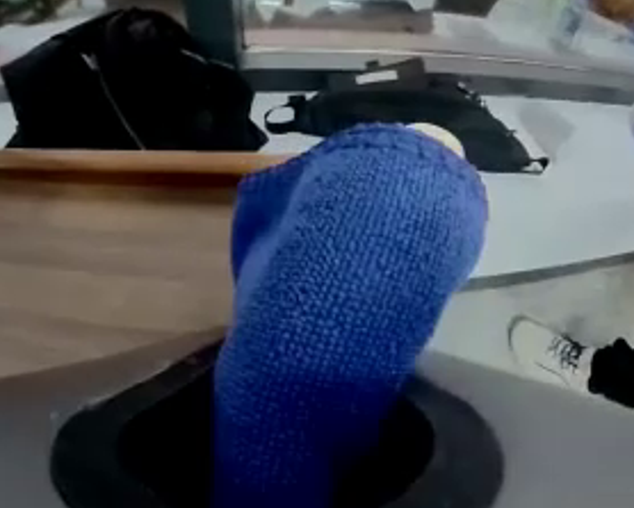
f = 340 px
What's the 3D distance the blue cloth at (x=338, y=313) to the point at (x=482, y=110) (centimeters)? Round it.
about 57 centimeters
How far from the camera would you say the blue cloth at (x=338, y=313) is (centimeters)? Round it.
about 6 centimeters
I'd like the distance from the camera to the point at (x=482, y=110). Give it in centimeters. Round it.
about 50 centimeters
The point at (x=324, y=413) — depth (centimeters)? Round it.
about 7 centimeters
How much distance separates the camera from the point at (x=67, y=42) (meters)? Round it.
about 0.36 meters
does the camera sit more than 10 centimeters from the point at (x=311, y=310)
no
